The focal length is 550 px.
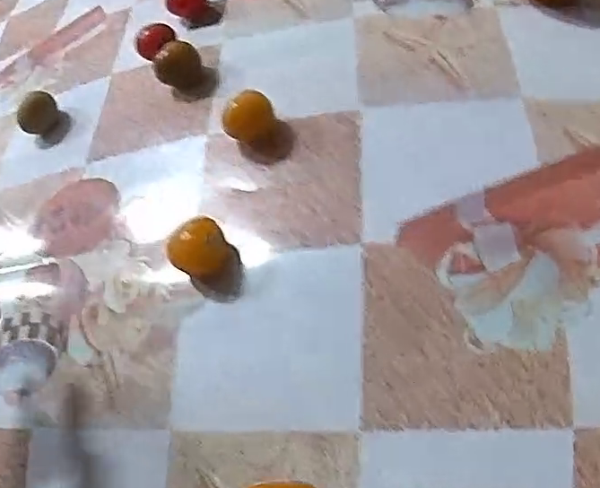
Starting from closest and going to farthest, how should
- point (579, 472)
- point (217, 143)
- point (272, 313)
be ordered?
point (579, 472)
point (272, 313)
point (217, 143)

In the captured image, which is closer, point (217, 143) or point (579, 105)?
point (579, 105)

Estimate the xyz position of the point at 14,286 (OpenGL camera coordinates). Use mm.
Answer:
(-133, -14, -235)

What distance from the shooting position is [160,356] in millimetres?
194

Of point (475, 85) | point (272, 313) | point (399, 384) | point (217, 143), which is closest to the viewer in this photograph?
point (399, 384)

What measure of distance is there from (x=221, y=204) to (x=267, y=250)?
32mm

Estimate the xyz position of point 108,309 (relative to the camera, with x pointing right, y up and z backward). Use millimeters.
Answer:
(-77, -24, -212)

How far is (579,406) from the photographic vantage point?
0.486 feet

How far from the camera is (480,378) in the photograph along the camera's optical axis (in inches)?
6.32

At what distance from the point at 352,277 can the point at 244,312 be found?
0.131 feet

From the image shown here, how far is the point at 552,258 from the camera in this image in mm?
173

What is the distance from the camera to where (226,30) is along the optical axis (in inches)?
10.86

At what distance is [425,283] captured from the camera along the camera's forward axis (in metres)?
0.18

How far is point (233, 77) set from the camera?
0.837ft

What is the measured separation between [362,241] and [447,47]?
10.5cm

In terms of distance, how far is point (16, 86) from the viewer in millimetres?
321

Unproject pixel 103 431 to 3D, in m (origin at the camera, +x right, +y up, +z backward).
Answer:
(-0.073, -0.067, -0.187)

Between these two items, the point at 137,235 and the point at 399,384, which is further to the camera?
the point at 137,235

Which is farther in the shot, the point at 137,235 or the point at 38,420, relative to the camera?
the point at 137,235

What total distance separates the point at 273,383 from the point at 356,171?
86mm

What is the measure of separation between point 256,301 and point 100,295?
70 mm

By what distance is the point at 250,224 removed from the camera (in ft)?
0.69

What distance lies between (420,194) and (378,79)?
2.47 inches
